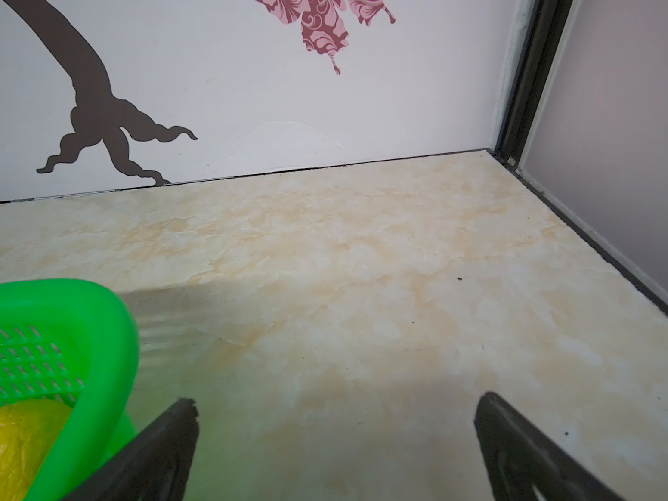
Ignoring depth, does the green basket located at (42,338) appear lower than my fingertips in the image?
No.
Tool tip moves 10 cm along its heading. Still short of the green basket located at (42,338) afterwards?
no
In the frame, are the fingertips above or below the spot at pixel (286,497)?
In the frame, the fingertips are above the spot at pixel (286,497).
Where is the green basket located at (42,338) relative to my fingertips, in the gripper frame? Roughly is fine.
Shift 0.15 m left, 0.02 m down and 0.05 m forward.
